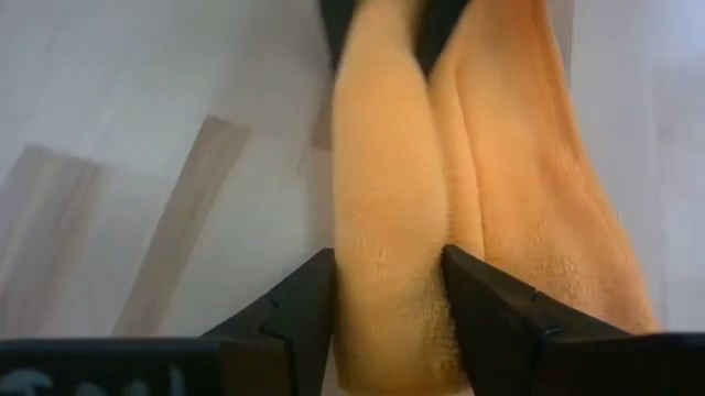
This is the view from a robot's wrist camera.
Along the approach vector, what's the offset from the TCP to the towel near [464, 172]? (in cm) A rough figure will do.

2

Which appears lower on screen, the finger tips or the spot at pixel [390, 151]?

the finger tips

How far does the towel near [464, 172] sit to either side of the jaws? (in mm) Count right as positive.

27

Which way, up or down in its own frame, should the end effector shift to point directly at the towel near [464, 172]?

up

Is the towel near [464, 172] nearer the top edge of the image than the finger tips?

yes

